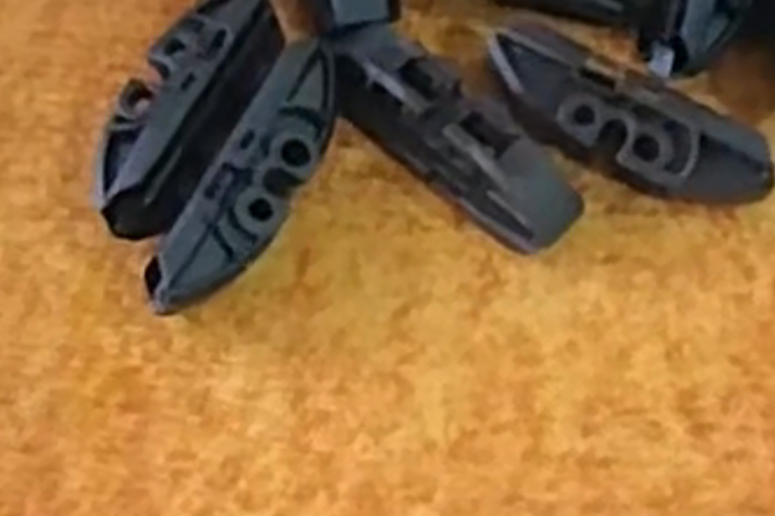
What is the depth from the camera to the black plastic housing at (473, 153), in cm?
35.2
